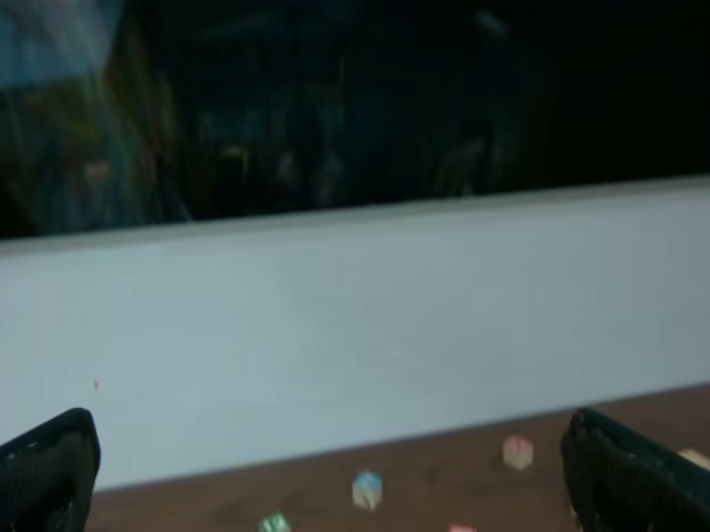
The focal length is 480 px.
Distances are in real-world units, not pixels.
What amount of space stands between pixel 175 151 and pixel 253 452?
1.542 feet

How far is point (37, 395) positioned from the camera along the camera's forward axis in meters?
0.645

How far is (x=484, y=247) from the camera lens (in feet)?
2.530

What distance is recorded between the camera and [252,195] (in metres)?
0.689

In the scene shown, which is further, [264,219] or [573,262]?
[573,262]

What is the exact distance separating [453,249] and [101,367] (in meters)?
0.549

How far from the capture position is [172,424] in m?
0.701

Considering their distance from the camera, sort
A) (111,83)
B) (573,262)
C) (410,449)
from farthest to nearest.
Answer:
1. (573,262)
2. (410,449)
3. (111,83)

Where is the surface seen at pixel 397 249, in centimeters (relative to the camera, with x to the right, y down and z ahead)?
(6.2, -2.6, 73.6)

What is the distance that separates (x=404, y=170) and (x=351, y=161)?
8.4cm

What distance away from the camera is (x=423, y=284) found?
29.81 inches

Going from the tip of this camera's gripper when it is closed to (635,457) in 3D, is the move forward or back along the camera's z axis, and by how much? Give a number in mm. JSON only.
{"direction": "back", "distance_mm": 19}

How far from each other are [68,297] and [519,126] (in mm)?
711

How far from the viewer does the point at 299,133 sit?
0.687 metres

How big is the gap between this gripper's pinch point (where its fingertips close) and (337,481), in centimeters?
66.7

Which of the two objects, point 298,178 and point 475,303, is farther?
point 475,303

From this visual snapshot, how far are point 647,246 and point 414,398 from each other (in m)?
0.476

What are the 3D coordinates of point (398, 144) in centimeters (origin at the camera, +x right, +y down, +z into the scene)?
(6.4, -18.2, 72.4)

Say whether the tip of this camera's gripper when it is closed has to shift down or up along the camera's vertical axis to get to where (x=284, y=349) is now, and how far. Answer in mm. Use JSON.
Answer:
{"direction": "down", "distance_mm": 92}

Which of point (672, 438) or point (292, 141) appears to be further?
point (672, 438)

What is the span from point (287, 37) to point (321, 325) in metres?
0.415

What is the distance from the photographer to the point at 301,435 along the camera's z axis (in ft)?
2.479

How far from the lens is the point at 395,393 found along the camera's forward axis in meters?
0.783

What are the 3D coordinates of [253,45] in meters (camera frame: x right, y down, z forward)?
(-0.140, -0.304, 0.650)

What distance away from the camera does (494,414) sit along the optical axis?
0.838 meters

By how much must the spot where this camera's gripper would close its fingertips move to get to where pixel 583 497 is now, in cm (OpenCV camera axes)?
(4.7, 0.7, -0.8)

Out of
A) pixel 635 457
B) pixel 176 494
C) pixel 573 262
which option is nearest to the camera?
pixel 635 457
